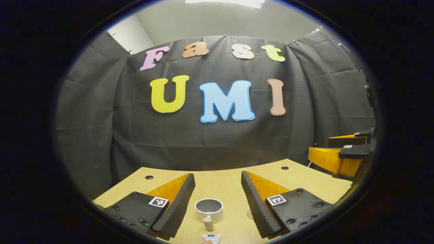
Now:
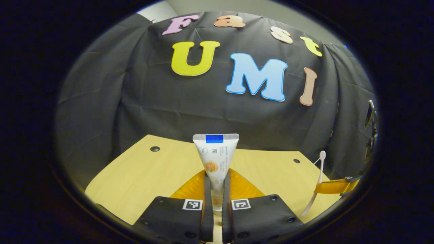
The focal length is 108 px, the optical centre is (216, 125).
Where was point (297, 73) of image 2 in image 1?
[262, 87]
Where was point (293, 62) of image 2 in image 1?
[256, 78]
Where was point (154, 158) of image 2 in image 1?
[149, 184]
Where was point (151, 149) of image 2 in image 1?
[146, 177]
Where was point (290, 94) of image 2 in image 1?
[259, 110]
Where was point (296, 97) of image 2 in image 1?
[266, 111]
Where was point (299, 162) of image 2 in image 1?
[287, 168]
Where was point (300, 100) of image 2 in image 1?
[272, 112]
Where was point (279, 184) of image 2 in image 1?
hidden
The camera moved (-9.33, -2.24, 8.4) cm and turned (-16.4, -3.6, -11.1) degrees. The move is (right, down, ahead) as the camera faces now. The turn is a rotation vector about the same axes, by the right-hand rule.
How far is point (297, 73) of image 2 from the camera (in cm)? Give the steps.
Same point in image 1: (262, 87)
Lens distortion: too large to triangulate
Depth ≈ 50.8 cm
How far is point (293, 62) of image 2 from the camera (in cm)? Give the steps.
Same point in image 1: (256, 78)
Lens distortion: too large to triangulate
Depth ≈ 48.3 cm
